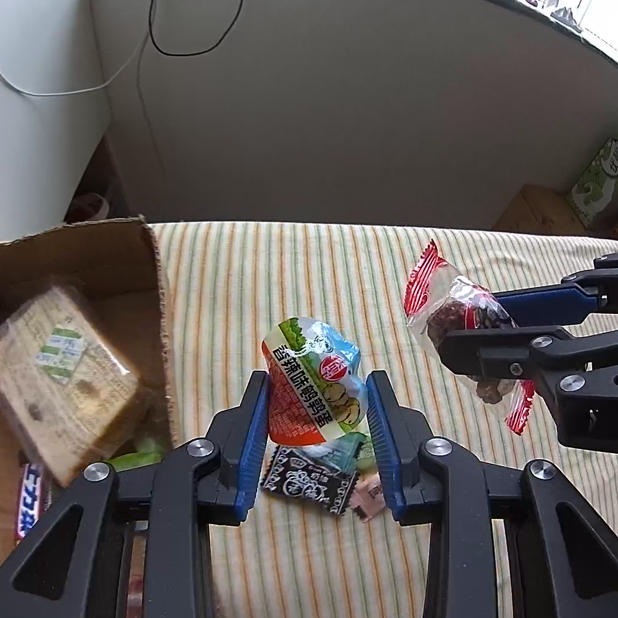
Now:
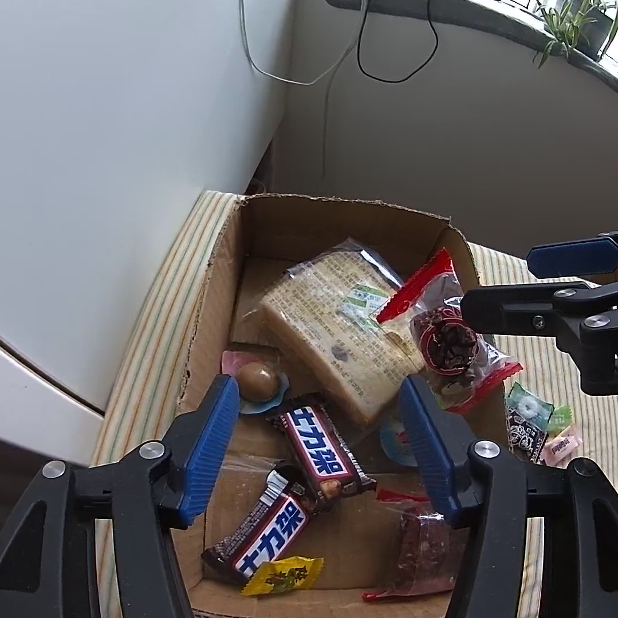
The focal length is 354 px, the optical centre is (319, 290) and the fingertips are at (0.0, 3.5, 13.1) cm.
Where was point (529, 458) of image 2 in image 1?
[327, 507]
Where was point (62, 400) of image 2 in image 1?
out of view
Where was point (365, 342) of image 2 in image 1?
[57, 396]
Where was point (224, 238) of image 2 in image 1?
out of view
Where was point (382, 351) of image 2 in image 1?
[72, 404]
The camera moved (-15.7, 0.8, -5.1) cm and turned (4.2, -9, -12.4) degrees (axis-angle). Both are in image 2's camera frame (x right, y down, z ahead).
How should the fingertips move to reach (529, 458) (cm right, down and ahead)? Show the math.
Same point in image 1: (327, 507)
Lens distortion: too large to triangulate
Depth ≈ 21.2 cm
Right of the camera ≈ 16.0 cm
Down from the camera ≈ 12.8 cm
From the fingertips = (right, down, depth) − fingertips = (16.0, 12.8, 21.2) − (0.0, 3.5, 13.1) = (16.0, 9.3, 8.1) cm
If I closed now, would that point be between the fingertips? no
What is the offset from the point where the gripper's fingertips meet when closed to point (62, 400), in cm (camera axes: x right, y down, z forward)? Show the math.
Same point in image 1: out of view, so can't triangulate
Depth ≈ 15.3 cm
Right of the camera ≈ -14.4 cm
Down from the camera ≈ 6.1 cm
From the fingertips = (right, down, depth) − fingertips = (-14.4, 6.1, 15.3) − (0.0, 3.5, 13.1) = (-14.4, 2.6, 2.2) cm
If I closed now, would that point be between the fingertips? no
